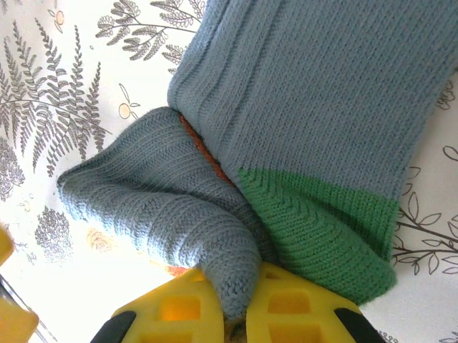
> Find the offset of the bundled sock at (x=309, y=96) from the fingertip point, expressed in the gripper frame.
right: 0.9 inches, up: 2.2 inches and forward: 0.5 inches
